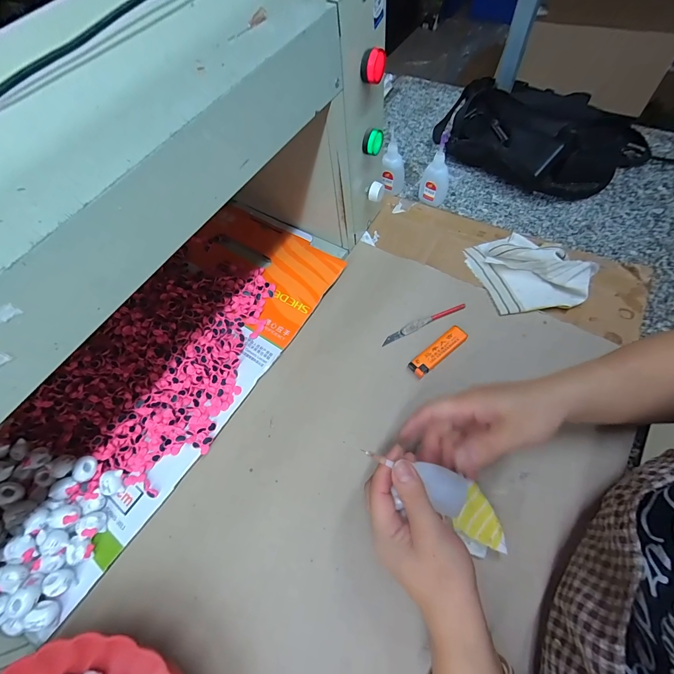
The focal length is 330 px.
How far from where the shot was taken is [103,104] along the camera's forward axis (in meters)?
0.22

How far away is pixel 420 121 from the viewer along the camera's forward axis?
0.65m

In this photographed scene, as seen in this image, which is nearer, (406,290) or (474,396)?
(474,396)

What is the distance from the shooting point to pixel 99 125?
0.690ft

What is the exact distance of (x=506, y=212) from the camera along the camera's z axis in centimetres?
52.2

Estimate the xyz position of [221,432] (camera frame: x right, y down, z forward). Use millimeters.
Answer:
(-135, 112, 383)

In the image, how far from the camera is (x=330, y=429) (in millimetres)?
396

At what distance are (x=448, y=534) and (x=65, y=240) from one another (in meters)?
0.31

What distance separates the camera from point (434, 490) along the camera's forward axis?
0.893ft

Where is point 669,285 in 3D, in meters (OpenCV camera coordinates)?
(0.440, -0.068, 0.431)

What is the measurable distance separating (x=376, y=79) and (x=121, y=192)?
0.28 meters

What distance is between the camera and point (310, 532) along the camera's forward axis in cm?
33.7

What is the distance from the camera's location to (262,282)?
0.47 m

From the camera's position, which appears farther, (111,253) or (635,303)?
(635,303)

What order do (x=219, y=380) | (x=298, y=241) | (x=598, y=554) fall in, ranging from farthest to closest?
1. (x=298, y=241)
2. (x=219, y=380)
3. (x=598, y=554)

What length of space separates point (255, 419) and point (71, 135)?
30.4 centimetres

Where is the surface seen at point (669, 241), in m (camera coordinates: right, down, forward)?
(0.474, -0.136, 0.464)

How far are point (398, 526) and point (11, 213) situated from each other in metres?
0.32

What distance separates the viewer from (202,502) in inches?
14.09

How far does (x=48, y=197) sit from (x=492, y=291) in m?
0.45

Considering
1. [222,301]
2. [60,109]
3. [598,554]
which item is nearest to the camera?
[60,109]

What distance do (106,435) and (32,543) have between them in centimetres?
11.2

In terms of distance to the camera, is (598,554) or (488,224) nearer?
(598,554)
